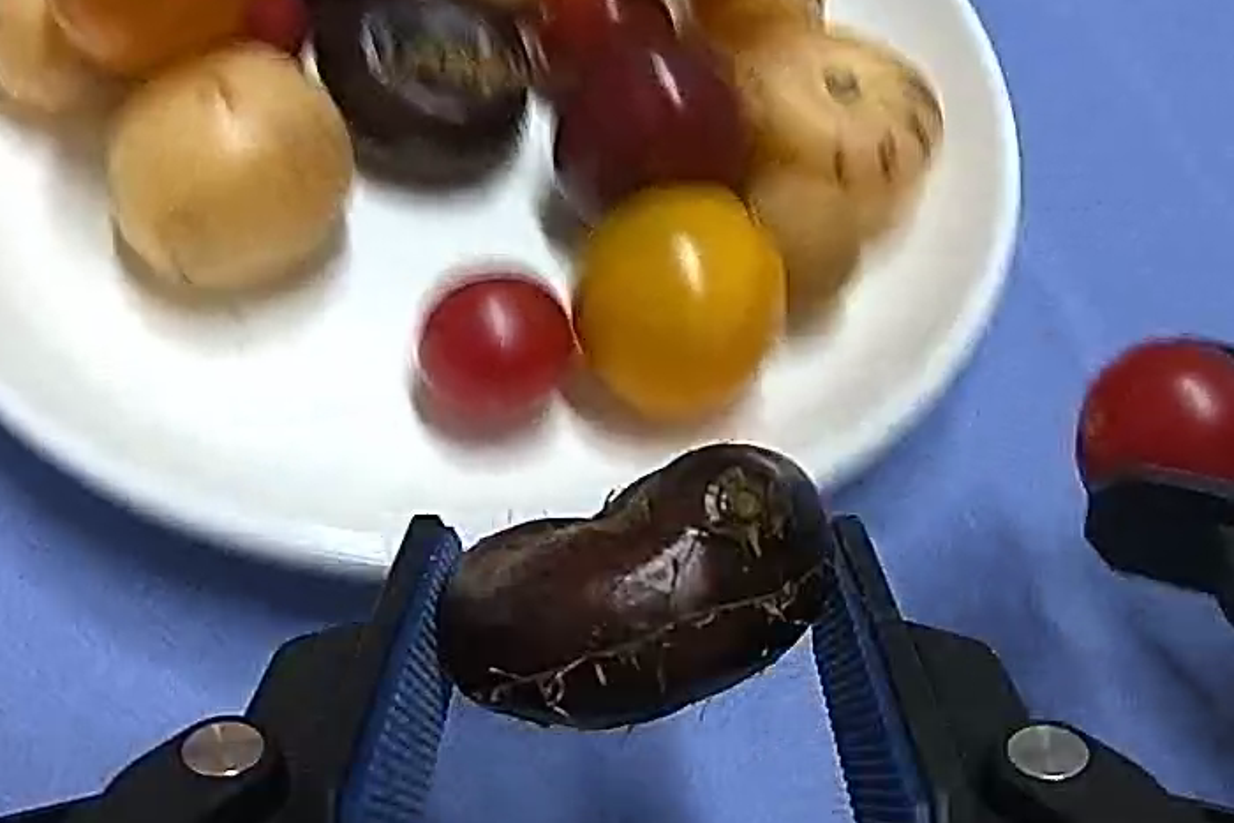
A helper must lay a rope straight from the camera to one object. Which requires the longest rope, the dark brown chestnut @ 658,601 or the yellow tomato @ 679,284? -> the yellow tomato
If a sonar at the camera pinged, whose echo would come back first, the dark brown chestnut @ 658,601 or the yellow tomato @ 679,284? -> the dark brown chestnut
